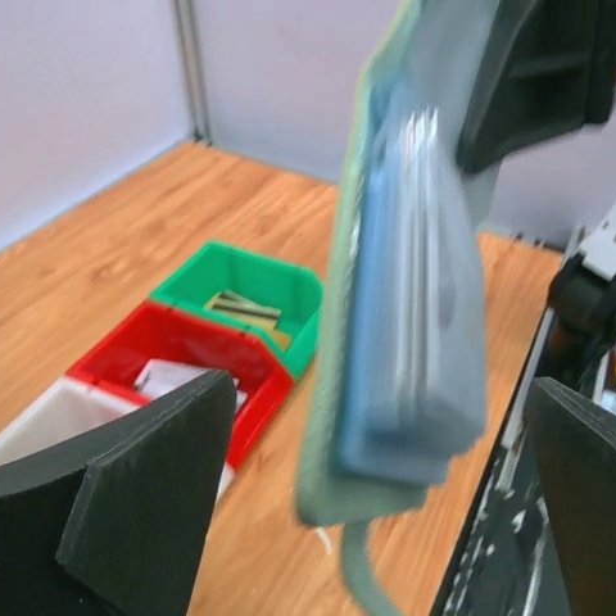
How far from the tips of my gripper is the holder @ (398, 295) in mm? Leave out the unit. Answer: 56
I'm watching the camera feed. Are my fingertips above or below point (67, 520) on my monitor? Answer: above
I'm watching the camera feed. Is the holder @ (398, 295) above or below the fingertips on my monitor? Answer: above
